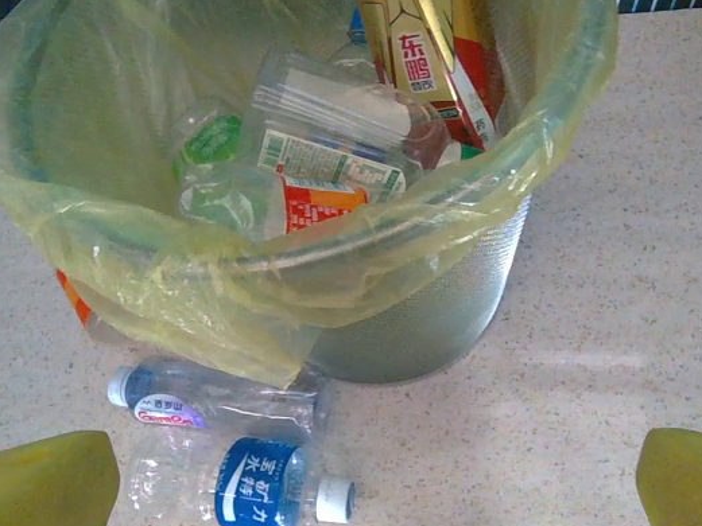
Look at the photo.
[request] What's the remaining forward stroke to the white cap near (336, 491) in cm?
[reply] 18.2
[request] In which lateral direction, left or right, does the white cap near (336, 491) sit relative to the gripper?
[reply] left
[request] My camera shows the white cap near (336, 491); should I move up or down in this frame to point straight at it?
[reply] down
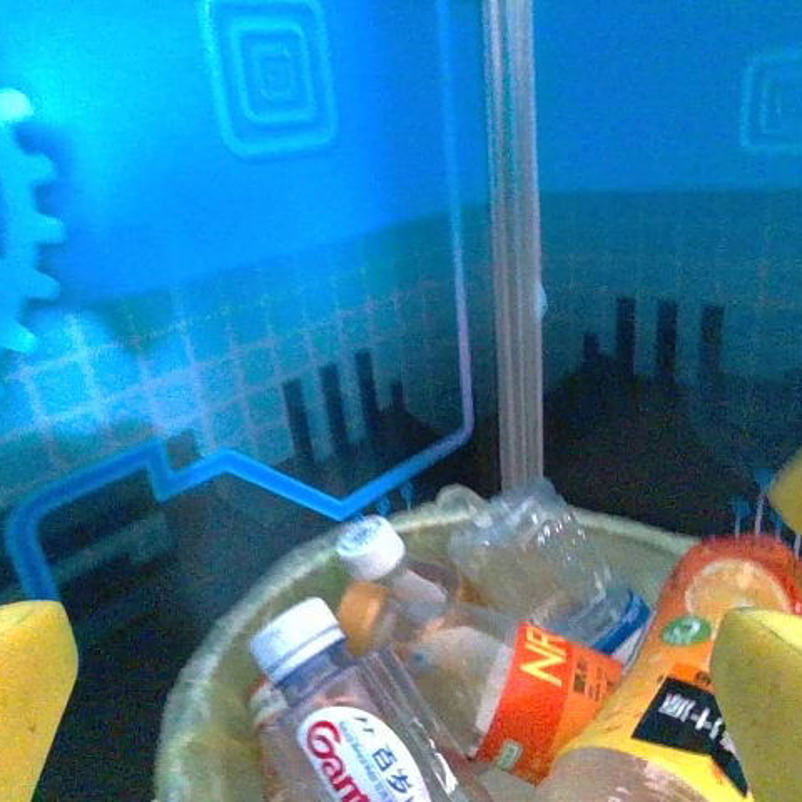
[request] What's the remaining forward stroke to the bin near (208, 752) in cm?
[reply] 9.5
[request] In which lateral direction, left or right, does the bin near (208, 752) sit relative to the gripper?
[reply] left
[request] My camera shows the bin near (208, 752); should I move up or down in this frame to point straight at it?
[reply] down
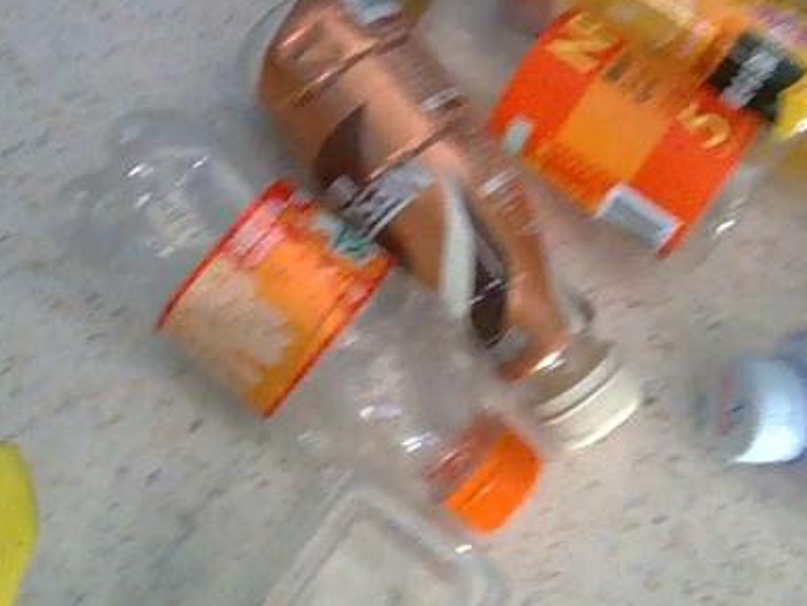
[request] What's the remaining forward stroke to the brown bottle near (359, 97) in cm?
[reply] 16.3
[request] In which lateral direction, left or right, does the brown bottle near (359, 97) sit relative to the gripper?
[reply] left
